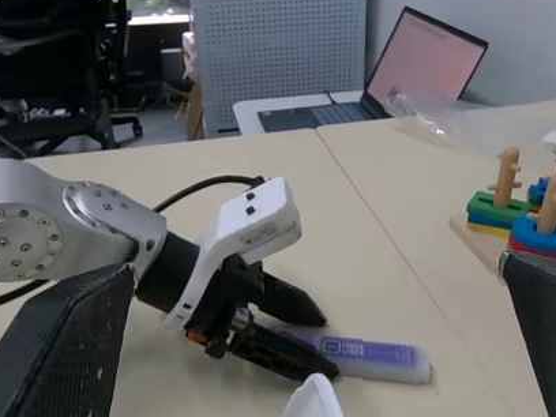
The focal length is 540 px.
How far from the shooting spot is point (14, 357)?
0.064 metres

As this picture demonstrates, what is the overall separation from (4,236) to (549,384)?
275 millimetres

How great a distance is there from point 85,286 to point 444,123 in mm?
755

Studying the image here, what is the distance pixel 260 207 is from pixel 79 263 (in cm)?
11.2

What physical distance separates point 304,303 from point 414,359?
8.8 centimetres

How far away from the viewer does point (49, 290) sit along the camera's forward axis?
3.12 inches

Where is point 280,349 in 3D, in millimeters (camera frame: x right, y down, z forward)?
(2, 92, 348)

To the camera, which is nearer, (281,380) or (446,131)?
(281,380)

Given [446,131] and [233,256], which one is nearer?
[233,256]

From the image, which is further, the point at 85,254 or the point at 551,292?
the point at 85,254

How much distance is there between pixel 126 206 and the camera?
0.338 m

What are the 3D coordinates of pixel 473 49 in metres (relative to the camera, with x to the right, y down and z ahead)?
(0.370, -0.299, 1.024)

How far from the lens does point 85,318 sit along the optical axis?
77mm

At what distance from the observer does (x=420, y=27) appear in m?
1.212

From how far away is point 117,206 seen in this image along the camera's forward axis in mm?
332

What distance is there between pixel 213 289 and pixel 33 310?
10.27 inches

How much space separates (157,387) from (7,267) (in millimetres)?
132

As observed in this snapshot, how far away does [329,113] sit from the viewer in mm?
1326

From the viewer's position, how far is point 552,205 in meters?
0.436

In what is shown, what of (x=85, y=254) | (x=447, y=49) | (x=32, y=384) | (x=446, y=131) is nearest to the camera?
(x=32, y=384)

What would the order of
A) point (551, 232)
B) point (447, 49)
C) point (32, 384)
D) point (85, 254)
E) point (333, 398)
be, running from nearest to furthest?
point (32, 384) < point (333, 398) < point (85, 254) < point (551, 232) < point (447, 49)

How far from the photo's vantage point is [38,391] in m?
0.062

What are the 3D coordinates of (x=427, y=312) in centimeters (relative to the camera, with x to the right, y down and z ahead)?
(12.0, 8.5, 43.2)
